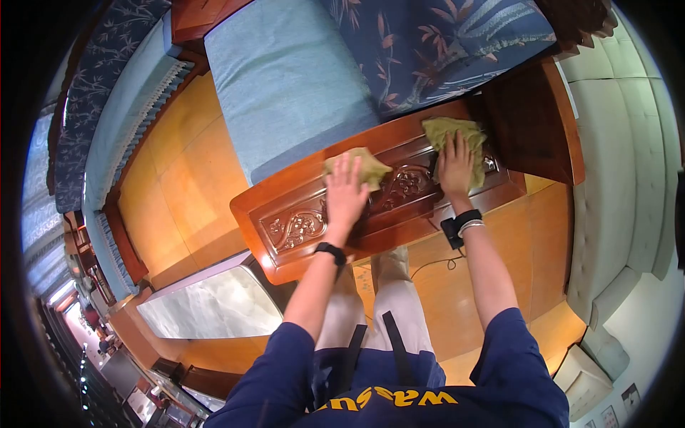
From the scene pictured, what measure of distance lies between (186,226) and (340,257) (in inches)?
61.56

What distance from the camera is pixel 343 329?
61.0cm

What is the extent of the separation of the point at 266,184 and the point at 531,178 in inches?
56.43

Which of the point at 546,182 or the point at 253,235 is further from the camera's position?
the point at 546,182

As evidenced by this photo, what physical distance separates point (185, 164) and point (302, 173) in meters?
1.254

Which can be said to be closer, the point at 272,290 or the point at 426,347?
the point at 426,347

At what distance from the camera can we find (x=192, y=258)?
1408mm

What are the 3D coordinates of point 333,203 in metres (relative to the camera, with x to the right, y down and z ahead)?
(-0.053, -0.038, 0.486)

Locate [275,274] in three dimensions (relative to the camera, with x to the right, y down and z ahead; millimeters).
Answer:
(-250, 162, 624)

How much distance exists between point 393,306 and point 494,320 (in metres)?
0.476

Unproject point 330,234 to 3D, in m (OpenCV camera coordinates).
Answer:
(-0.055, 0.028, 0.446)

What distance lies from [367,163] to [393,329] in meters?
0.453

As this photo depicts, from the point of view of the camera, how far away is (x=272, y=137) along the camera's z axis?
649 millimetres

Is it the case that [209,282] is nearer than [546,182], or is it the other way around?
[209,282]

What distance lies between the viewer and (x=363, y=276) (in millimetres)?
1312

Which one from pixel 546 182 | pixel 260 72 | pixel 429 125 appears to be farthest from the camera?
pixel 546 182

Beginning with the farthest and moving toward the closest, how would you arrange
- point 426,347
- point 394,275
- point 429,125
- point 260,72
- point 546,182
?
point 546,182
point 394,275
point 260,72
point 426,347
point 429,125

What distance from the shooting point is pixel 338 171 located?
0.485 metres

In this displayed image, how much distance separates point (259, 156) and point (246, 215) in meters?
0.227

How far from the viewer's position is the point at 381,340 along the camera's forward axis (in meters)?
0.639

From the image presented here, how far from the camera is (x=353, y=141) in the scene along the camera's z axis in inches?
19.37

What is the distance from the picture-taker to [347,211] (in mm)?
479

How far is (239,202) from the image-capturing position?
560mm
